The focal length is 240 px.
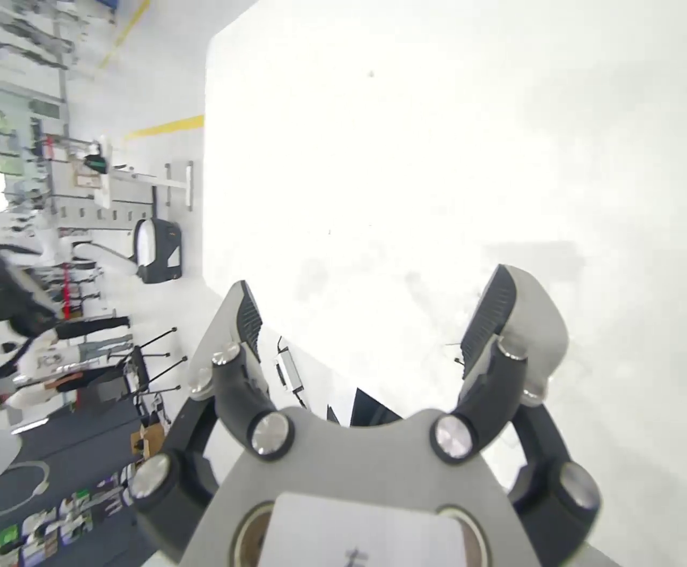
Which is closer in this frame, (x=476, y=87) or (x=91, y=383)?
(x=476, y=87)

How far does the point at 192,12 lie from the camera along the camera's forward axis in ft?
6.78

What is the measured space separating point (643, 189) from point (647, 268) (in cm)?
5.5

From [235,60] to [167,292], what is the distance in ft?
11.65

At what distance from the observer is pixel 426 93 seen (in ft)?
0.83

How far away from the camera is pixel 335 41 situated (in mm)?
324

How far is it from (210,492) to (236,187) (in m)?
0.56

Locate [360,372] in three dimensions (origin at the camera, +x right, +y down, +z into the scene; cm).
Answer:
(-0.5, 15.1, 33.4)

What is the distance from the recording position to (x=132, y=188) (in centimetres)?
282.8

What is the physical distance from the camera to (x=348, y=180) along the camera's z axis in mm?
326

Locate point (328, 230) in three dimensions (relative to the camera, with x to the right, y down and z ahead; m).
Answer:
(-0.053, -0.052, 0.357)

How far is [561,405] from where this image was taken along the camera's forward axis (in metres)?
0.20

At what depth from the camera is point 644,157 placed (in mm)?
164

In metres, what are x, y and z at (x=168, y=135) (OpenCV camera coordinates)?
(-2.150, -1.429, 2.635)

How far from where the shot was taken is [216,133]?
21.78 inches

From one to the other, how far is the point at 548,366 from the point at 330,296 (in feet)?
1.01

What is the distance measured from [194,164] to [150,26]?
76.85 inches

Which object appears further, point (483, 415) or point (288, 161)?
point (288, 161)

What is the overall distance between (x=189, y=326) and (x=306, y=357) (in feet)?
6.59

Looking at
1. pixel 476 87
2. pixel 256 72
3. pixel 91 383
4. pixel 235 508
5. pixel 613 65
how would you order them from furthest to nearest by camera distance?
pixel 91 383 → pixel 256 72 → pixel 476 87 → pixel 613 65 → pixel 235 508

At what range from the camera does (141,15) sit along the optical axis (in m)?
2.88

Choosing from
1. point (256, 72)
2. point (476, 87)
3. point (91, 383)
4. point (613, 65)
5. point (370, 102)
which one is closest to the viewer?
point (613, 65)

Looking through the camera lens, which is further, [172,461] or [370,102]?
[370,102]
